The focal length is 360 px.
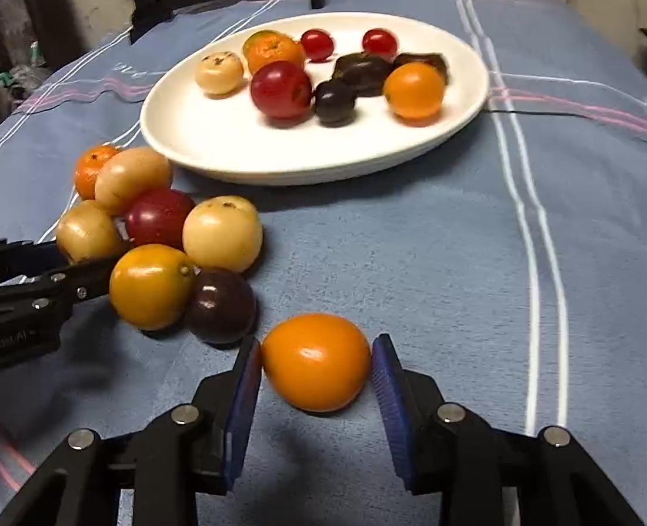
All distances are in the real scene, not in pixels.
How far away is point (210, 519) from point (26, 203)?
30.3 centimetres

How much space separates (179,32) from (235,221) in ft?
1.54

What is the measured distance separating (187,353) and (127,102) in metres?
0.31

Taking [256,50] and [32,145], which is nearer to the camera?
[256,50]

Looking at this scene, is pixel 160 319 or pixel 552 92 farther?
pixel 552 92

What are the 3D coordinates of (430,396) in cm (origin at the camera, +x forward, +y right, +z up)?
(8.6, 2.8, -3.4)

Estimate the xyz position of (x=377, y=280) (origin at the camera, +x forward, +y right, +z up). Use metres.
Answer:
(0.158, 0.024, -0.008)

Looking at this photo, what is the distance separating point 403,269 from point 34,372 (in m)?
0.20

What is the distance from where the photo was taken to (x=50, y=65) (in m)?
1.09

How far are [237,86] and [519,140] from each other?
0.747 ft

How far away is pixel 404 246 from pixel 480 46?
0.859ft

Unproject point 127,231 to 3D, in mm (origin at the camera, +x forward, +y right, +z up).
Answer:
(167, -101, 16)

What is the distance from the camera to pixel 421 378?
0.309ft

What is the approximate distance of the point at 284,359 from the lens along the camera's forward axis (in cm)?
11.4

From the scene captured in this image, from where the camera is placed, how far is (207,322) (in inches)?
5.48

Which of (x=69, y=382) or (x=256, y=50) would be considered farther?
(x=256, y=50)

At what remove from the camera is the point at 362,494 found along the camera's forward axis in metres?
0.11

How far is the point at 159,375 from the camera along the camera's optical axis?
0.469 ft

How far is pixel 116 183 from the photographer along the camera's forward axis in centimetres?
15.9

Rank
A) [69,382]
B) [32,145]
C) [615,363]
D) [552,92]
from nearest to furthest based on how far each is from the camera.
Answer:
[615,363]
[69,382]
[552,92]
[32,145]

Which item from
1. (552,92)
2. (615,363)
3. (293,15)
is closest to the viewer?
(615,363)

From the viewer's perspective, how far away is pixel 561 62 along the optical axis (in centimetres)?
25.7

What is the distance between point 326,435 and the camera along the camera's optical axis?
124mm
